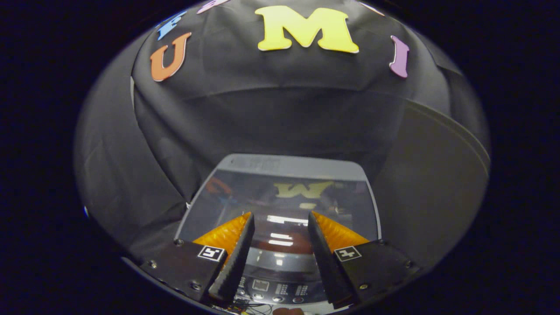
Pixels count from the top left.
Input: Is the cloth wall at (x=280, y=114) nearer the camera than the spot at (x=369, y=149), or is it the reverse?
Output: cloth wall at (x=280, y=114)
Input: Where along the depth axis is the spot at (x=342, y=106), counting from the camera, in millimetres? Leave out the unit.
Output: 498
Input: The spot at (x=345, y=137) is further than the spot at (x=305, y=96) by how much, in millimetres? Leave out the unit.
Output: 124
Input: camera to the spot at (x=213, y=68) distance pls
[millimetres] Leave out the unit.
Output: 401
